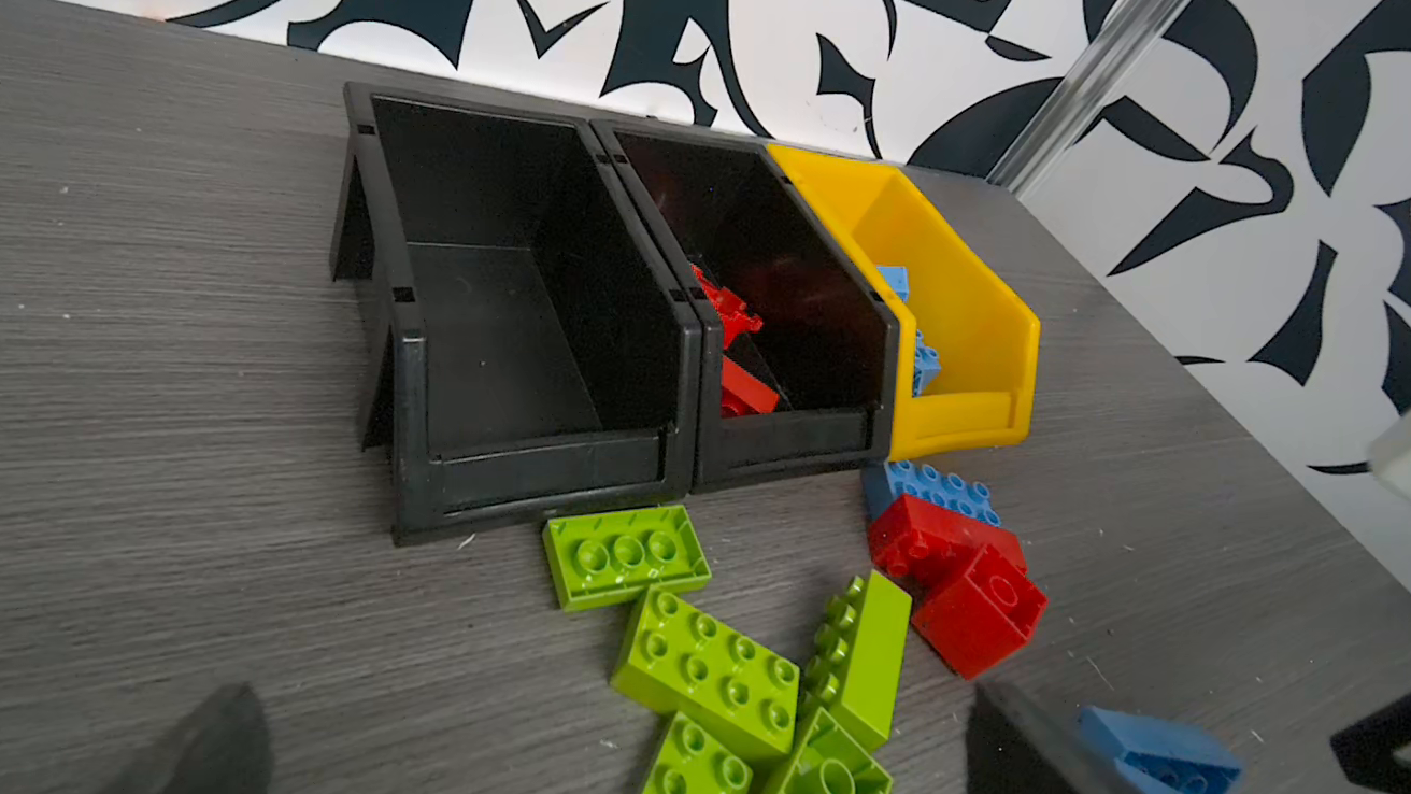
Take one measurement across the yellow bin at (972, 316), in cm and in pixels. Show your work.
True span ~ 19.3 cm
Edges: (875, 162), (986, 446)
Span in the image = sqrt((986 - 875)**2 + (446 - 162)**2) = 305 px
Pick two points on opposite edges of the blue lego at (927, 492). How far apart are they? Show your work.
True span ~ 6.3 cm
Edges: (864, 490), (990, 494)
Span in the image = sqrt((990 - 864)**2 + (494 - 490)**2) = 126 px
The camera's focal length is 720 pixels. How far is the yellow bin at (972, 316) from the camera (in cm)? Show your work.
Depth = focal length * true span / span in the image = 720 * 19.3 / 305 = 45.6 cm
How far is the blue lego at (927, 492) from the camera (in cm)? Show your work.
Depth = focal length * true span / span in the image = 720 * 6.3 / 126 = 36.0 cm
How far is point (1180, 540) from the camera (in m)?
0.465
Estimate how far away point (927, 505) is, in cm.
34.8
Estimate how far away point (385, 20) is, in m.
0.527
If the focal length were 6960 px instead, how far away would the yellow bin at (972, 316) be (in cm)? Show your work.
Depth = focal length * true span / span in the image = 6960 * 19.3 / 305 = 440.4 cm
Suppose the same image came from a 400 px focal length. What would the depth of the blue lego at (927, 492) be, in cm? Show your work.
Depth = focal length * true span / span in the image = 400 * 6.3 / 126 = 20.0 cm
